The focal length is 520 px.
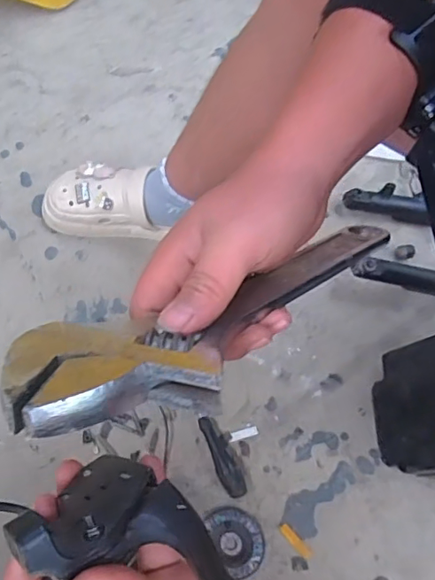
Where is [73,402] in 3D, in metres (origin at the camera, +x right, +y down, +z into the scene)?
(-0.059, 0.045, 0.200)

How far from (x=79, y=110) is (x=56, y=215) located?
22.8 centimetres

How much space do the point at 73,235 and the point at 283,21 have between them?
0.494 meters

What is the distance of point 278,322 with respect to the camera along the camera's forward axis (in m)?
0.308

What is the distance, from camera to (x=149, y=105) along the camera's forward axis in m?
0.930

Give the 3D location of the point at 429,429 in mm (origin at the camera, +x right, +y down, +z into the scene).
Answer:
(231, 163, 672)

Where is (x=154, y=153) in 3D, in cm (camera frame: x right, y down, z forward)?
(-12.0, -23.7, 90.0)

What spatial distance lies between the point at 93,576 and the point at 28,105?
0.875 m

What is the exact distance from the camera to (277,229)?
10.57 inches

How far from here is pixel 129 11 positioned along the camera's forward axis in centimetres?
98.7

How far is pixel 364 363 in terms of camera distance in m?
0.858

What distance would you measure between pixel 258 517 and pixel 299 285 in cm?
50.9

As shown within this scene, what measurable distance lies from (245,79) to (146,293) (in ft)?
0.870

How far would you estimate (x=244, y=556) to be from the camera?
0.714m

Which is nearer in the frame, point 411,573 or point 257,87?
point 257,87

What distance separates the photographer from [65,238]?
0.803m

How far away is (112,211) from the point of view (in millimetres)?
777

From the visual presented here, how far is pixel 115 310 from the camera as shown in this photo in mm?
790

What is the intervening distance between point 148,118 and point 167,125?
38 mm
